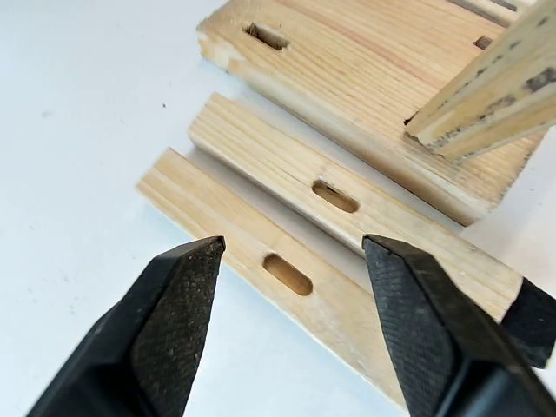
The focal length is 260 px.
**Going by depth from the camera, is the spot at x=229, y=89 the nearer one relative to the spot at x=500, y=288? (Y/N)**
N

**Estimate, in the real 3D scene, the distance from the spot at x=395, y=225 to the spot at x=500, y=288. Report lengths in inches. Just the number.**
2.3

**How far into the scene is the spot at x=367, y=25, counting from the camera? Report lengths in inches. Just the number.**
7.3

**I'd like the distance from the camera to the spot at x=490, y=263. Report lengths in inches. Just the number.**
5.3

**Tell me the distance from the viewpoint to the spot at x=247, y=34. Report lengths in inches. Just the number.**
7.4

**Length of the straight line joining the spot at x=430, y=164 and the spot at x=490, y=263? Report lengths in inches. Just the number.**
2.4

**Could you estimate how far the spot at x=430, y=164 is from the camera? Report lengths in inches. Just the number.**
6.0

